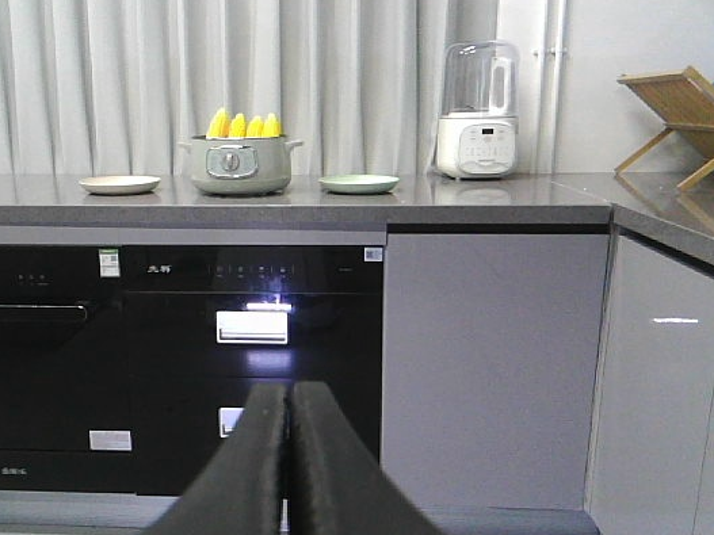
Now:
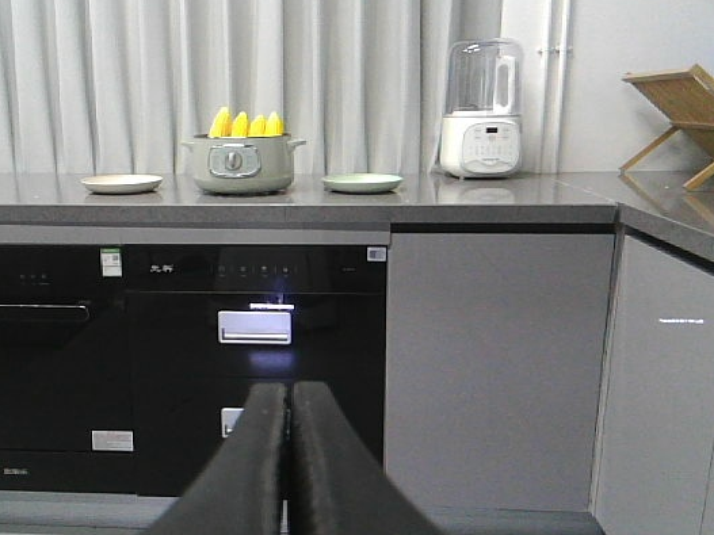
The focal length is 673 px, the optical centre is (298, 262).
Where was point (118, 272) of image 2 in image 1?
[116, 273]
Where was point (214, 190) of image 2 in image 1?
[212, 191]
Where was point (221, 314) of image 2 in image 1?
[219, 315]
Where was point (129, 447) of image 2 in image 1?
[127, 447]
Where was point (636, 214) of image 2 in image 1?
[630, 215]
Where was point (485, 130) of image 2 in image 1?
[481, 131]
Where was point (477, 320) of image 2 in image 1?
[473, 320]
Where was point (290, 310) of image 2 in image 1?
[287, 311]
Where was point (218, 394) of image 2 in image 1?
[216, 394]
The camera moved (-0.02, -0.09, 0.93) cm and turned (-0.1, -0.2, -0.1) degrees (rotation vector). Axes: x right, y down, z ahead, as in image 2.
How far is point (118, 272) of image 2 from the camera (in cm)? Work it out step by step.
Match in image 1: (116, 273)
Lens distortion: small
Without the rotation = (116, 273) rotated by (0.1, 0.2, 0.1) degrees = (119, 272)
Shift in x = 119 - 118 = 1 px, too small to triangulate
Estimated depth ≈ 148.3 cm
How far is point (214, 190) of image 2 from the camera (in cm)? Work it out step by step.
Match in image 1: (212, 191)
Lens distortion: small
Without the rotation = (212, 191) rotated by (0.1, 0.2, 0.1) degrees = (214, 190)
Shift in x = 214 - 214 = 0 px, too small to triangulate
Estimated depth ≈ 153.6 cm
